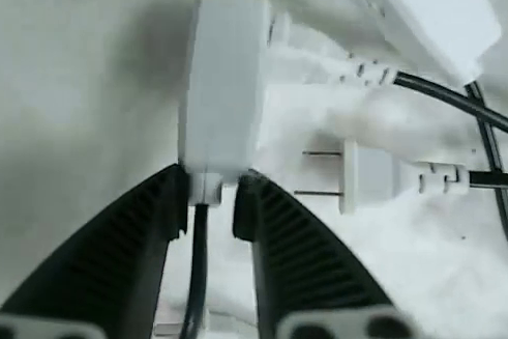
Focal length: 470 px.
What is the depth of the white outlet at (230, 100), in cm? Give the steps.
Physical span ≈ 2.3 cm
Edge pixels: (183, 94), (262, 105)
Span in pixels = sqrt((262 - 183)^2 + (105 - 94)^2) = 80 px
Distance = focal length * physical span / span in pixels = 470 * 2.3 / 80 = 13.5 cm
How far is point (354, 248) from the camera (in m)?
0.166
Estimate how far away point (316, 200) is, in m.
0.164
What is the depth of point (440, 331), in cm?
17.2
